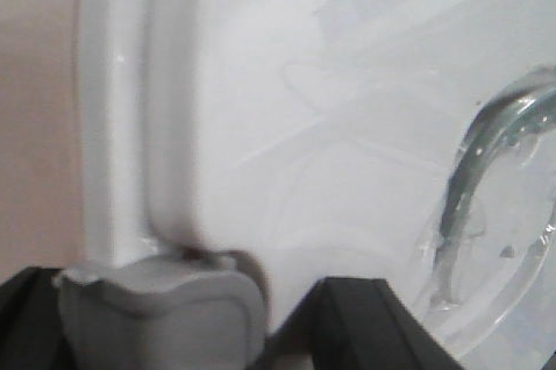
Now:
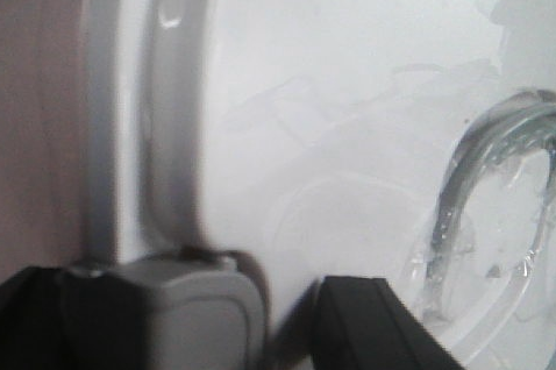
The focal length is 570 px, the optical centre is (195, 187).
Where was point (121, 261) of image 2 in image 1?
[118, 264]
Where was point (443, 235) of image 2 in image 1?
[453, 220]
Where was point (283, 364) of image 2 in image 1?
[283, 363]
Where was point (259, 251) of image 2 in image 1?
[260, 250]
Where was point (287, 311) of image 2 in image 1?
[288, 310]
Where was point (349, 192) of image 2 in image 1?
[351, 188]
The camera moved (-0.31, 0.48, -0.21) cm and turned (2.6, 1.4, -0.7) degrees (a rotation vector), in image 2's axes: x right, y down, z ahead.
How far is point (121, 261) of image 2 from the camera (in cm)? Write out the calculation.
Match in image 1: (118, 264)
Lens distortion: small
With the camera's turn undone = (118, 264) rotated by (-2.6, -1.4, 0.7) degrees = (102, 290)
Parallax in y = 290 - 261 = 29 px
Pixels from centre = 290 - 187 = 103 px
Depth = (focal length * move down - pixels from centre * move ahead) / parallax = (570 * 0.48 - 103 * (-0.21)) / 29 = (273.6 - (-21.63)) / 29 = 295.23 / 29 = 10.2 cm
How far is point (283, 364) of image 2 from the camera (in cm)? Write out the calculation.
Match in image 1: (283, 363)
Lens distortion: small
With the camera's turn undone = (283, 363) rotated by (-2.6, -1.4, 0.7) degrees = (268, 392)
Parallax in y = 392 - 364 = 28 px
Pixels from centre = 392 - 187 = 205 px
Depth = (focal length * move down - pixels from centre * move ahead) / parallax = (570 * 0.48 - 205 * (-0.21)) / 28 = (273.6 - (-43.05)) / 28 = 316.65 / 28 = 11.3 cm
